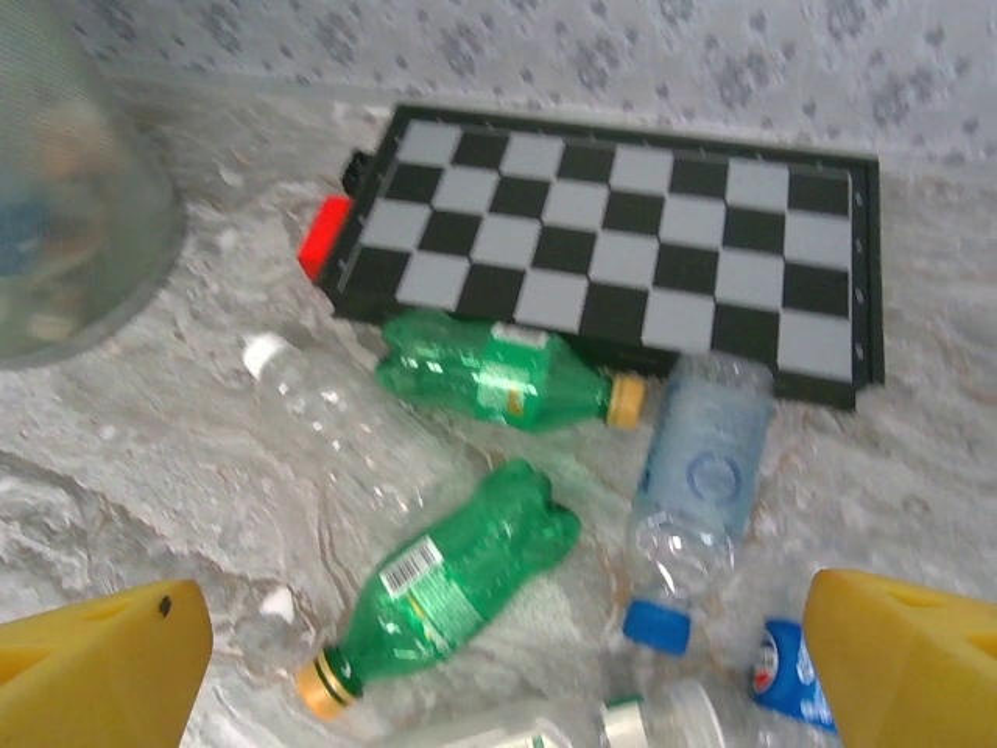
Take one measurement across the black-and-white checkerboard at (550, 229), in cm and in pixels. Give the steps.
Actual span ≈ 35.0 cm
Opposite edges: (357, 196), (877, 287)
Span in the image = √((877 - 357)² + (287 - 196)²) = 528 px
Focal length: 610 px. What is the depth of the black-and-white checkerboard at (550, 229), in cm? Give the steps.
Distance from the camera = focal length · actual span / span in the image = 610 · 35.0 / 528 = 40.4 cm
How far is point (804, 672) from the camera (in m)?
0.27
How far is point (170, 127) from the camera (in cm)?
55.3
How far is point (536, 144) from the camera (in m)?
0.45
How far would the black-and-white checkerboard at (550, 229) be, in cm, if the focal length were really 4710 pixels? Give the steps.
Distance from the camera = focal length · actual span / span in the image = 4710 · 35.0 / 528 = 312.2 cm
